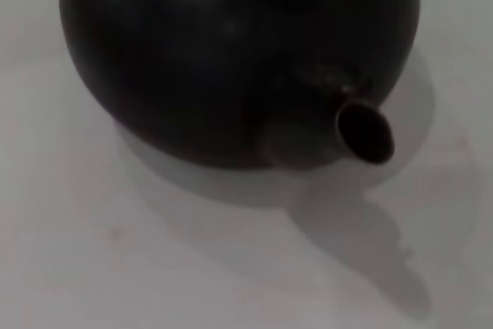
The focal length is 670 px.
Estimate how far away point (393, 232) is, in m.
0.26
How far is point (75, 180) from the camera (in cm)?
27.3
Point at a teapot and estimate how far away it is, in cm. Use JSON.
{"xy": [213, 46], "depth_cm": 21.0}
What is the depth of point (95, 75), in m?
0.24
